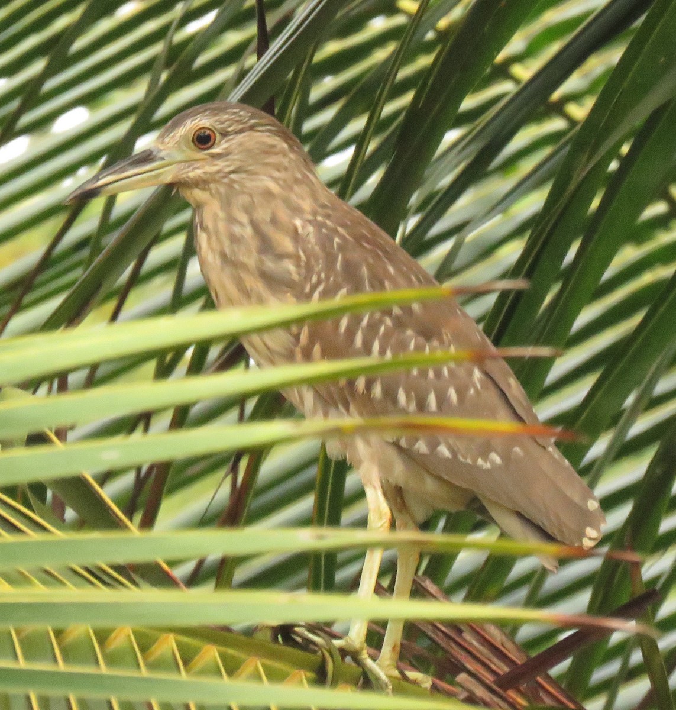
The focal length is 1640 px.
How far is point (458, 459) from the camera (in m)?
1.028
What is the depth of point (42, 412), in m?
0.494
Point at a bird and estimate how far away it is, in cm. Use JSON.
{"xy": [340, 259], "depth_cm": 106.3}
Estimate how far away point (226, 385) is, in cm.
49.5
